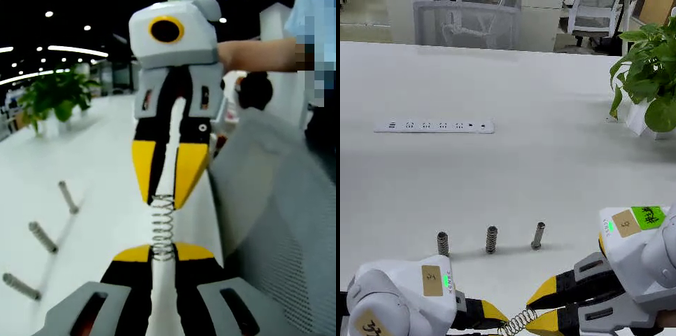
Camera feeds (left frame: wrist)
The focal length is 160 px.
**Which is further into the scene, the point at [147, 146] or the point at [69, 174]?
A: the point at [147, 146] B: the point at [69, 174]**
B

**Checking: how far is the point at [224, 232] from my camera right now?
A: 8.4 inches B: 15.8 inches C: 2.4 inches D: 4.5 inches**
A

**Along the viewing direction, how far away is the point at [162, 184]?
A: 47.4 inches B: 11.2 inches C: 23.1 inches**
B

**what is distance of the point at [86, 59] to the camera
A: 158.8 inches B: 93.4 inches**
A

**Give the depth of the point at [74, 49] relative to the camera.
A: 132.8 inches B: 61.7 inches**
A

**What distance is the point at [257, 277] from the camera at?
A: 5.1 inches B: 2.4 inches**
A

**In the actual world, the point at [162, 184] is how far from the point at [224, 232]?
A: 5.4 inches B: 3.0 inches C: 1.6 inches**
A

